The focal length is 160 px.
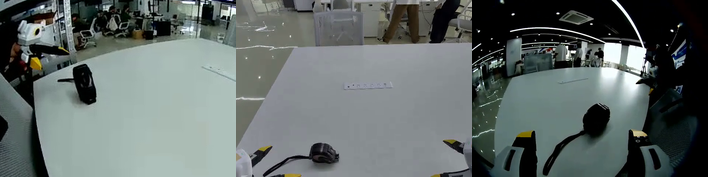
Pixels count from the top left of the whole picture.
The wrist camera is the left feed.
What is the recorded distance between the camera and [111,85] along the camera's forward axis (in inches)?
19.63

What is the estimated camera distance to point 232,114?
11.86 inches

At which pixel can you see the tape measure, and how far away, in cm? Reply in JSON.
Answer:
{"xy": [85, 82], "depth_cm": 41.5}

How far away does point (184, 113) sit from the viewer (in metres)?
0.328

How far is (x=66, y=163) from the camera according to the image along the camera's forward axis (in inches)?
10.09

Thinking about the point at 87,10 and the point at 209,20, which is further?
the point at 87,10

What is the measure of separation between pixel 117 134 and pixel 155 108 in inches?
4.41

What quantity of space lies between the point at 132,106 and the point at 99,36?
532.9 cm

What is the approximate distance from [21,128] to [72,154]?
0.576 feet

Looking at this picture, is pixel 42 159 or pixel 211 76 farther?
pixel 211 76

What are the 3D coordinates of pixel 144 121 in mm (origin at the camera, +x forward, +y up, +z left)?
(324, -66, -53)

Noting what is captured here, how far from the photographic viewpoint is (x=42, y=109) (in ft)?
1.450

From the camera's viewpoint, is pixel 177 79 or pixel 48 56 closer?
pixel 177 79

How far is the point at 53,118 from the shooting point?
389 millimetres

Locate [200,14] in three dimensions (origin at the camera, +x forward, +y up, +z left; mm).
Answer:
(5237, 3028, -2834)

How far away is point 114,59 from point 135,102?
1.255 feet

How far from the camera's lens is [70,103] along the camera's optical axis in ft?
1.442

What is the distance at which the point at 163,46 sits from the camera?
0.895 metres
